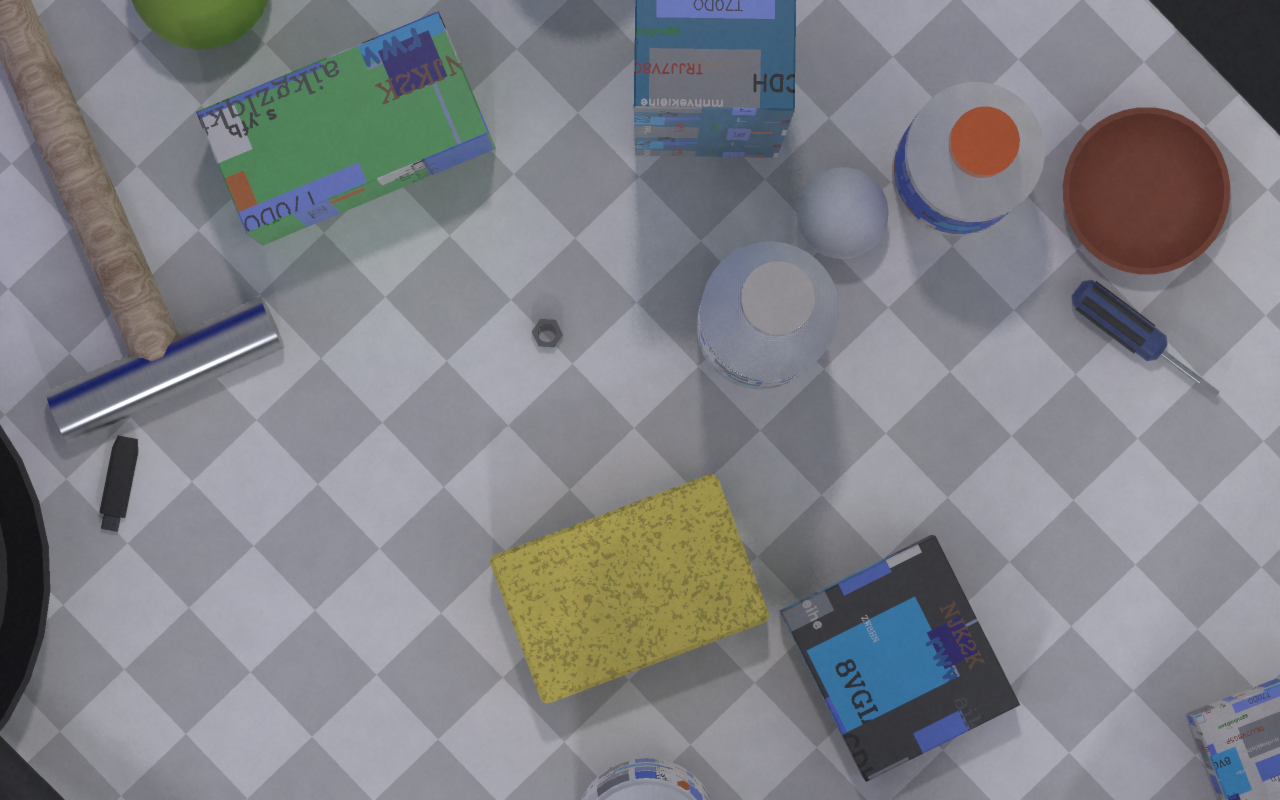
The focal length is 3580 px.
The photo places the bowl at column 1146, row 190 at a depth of 169 centimeters.
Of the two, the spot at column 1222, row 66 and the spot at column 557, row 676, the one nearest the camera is the spot at column 557, row 676.
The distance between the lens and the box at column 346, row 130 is 162 centimeters.
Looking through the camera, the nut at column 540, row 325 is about 169 centimeters away.
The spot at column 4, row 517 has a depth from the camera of 168 centimeters.
